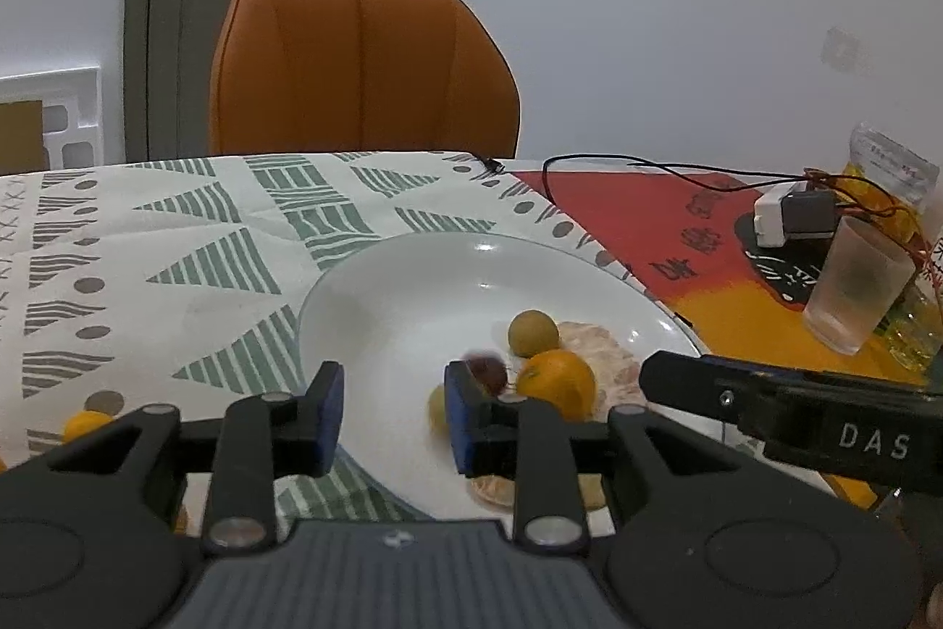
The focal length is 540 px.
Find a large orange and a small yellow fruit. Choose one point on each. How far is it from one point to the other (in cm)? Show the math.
Large orange: pixel (555, 375), depth ≈ 23.0 cm
Small yellow fruit: pixel (531, 332), depth ≈ 27.5 cm
Offset in the image plane ≈ 1.3 cm
Depth offset = 27.5 − 23.0 = 4.5 cm
Straight-line distance = √(offset in the image plane² + depth offset²) = √(1.3² + 4.5²) = 4.7 cm
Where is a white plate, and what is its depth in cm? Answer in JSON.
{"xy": [407, 303], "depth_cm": 28.8}
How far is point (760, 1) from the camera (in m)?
0.65
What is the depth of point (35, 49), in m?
1.23
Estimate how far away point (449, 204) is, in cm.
43.5
